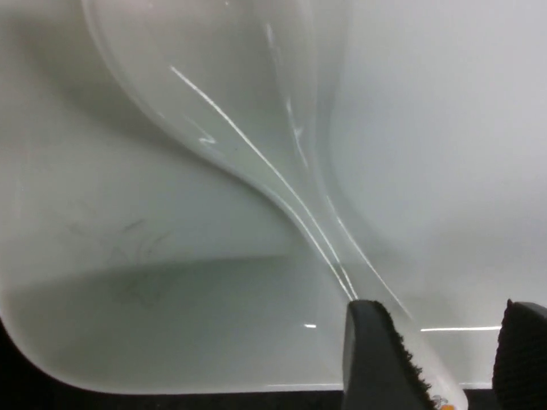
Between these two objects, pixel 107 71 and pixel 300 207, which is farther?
pixel 300 207

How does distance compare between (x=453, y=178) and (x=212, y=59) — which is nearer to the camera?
(x=212, y=59)

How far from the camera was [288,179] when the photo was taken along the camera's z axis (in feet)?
0.46

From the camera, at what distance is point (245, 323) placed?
14.9 cm

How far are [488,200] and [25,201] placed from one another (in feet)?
0.43

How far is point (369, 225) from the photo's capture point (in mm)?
154

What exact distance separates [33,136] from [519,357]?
0.12m

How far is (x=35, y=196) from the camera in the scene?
12.0cm

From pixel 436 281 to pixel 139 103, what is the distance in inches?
4.32

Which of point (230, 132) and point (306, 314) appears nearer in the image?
point (230, 132)

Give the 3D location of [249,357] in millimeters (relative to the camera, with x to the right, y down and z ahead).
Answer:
(-7, 45, 152)

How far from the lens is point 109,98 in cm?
11.7

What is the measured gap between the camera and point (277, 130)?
0.438ft

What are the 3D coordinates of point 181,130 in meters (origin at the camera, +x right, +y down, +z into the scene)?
(-0.022, -0.018, 0.124)

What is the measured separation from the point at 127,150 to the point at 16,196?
1.09 inches

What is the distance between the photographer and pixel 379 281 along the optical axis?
0.536 ft

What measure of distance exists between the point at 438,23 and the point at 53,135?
0.10 m

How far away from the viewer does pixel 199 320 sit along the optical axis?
0.14 metres

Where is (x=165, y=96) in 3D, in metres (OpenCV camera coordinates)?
(-0.025, -0.026, 0.120)

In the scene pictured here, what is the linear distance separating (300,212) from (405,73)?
1.80 inches

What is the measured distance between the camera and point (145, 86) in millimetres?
118
